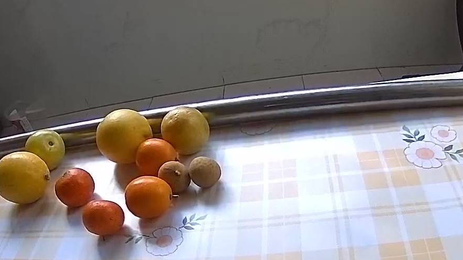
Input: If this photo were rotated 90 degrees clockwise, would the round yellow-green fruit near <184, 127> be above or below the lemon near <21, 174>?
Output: Below
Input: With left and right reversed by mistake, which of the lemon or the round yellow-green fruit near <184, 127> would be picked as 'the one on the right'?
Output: The lemon
